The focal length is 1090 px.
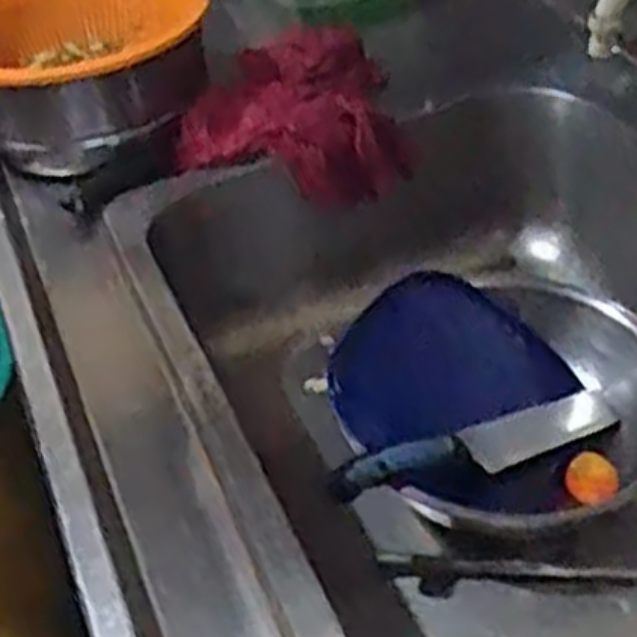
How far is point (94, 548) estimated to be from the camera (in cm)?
64.6

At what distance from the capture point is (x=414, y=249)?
42.46 inches

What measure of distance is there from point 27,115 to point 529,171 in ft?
1.602

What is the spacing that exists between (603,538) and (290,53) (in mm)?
574

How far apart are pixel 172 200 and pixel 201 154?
0.059 meters

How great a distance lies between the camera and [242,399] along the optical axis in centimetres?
103.9

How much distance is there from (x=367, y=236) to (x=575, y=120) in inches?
9.07

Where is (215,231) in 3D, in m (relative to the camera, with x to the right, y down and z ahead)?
(-0.095, -0.080, 1.003)

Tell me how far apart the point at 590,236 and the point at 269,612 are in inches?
23.14

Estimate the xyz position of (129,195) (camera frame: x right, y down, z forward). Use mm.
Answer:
(-169, -110, 972)

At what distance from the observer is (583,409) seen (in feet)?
3.060

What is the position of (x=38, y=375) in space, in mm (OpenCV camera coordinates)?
(-194, 39, 763)

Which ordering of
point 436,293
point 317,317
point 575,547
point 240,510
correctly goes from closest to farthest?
point 240,510 < point 575,547 < point 436,293 < point 317,317

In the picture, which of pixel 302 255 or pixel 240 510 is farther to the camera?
pixel 302 255

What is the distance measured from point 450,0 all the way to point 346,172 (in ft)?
1.248

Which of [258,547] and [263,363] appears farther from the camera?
[263,363]

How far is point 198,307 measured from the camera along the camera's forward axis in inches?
40.53

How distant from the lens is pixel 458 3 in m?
1.303

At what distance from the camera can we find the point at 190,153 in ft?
3.273

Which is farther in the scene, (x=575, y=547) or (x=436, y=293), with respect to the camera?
(x=436, y=293)

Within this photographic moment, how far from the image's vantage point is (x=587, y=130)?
1.042 metres

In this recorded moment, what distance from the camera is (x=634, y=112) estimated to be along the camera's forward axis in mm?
1021

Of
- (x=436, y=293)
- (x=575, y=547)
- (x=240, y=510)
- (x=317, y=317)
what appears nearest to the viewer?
(x=240, y=510)
